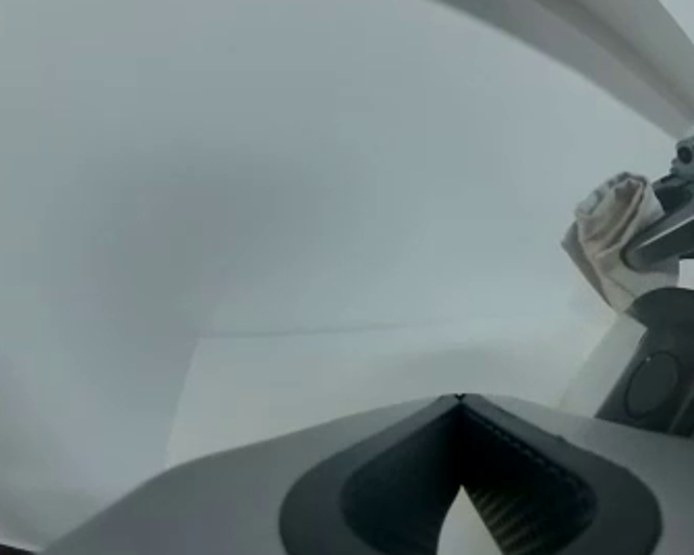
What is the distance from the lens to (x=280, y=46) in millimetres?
365

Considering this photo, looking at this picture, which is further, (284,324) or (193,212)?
(284,324)

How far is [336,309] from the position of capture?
520 mm

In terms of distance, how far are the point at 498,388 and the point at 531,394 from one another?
49 millimetres

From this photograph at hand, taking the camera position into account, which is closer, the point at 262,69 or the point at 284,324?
the point at 262,69

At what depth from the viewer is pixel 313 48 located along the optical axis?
370 millimetres

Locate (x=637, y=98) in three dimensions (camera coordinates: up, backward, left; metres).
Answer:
(0.432, -0.444, -0.641)

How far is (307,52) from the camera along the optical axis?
0.371 m

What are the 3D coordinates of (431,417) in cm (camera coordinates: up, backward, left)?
(-4.6, -9.5, -2.5)

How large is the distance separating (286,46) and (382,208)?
259 millimetres

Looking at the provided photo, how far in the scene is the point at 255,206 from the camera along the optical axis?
440mm

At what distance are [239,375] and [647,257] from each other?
1.542ft

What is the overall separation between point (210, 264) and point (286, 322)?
141mm

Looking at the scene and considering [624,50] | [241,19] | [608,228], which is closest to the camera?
[608,228]

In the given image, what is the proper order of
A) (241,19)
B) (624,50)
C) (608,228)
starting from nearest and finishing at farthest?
1. (608,228)
2. (241,19)
3. (624,50)

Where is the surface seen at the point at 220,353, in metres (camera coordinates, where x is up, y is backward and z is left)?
(-0.107, -0.469, 0.184)

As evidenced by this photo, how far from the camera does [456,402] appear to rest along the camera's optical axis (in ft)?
0.325

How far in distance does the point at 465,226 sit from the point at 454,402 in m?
0.452

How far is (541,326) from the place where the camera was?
1.874 feet

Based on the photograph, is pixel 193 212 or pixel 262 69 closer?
pixel 262 69

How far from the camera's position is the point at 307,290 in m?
0.499

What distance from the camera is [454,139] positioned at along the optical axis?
17.31 inches

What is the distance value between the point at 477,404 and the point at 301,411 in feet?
1.012
